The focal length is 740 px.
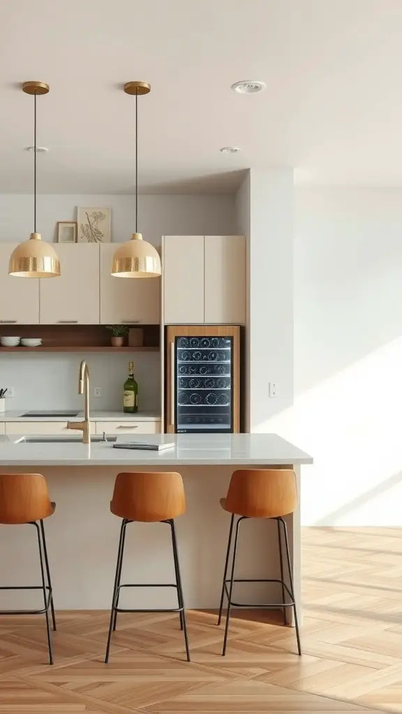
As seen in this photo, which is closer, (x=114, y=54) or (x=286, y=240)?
(x=114, y=54)

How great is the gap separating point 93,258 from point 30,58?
2.51 m

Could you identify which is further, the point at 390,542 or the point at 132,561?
the point at 390,542

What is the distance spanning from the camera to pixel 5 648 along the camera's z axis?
11.8 ft

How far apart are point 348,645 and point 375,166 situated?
355 cm

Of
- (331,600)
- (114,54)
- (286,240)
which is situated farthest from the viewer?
(286,240)

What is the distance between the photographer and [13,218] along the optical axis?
253 inches

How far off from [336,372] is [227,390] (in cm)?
108

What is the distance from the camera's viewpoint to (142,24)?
10.9 ft

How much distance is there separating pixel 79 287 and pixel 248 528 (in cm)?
278

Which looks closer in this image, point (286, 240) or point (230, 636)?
point (230, 636)

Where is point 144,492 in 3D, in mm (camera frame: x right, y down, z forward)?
(-269, 642, 3486)

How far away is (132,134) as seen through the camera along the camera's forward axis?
4.80 meters

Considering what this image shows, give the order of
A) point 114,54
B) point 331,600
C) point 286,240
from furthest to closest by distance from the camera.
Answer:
1. point 286,240
2. point 331,600
3. point 114,54

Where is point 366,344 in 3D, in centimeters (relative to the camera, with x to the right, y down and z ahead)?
(143, -11, 637)

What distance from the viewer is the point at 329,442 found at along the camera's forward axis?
6344 millimetres

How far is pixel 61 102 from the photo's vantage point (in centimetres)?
423

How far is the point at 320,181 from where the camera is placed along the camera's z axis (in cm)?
612

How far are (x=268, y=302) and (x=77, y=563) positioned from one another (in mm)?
2611

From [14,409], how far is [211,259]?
2194mm

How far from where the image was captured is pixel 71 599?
13.4 ft

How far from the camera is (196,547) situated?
4109 millimetres

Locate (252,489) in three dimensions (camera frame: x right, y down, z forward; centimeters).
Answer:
(25, 64, 356)
